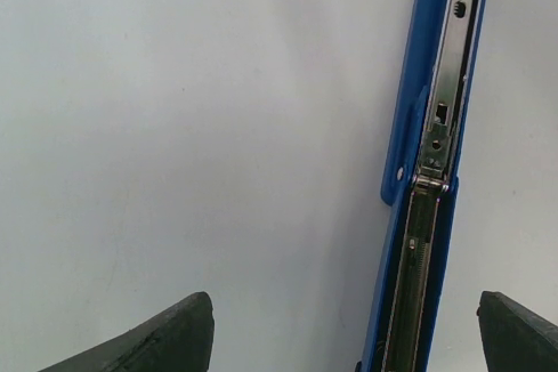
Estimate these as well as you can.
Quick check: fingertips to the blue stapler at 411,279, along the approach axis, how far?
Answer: About 0.032 m, forward only.
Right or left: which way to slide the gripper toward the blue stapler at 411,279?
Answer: I'd say right.
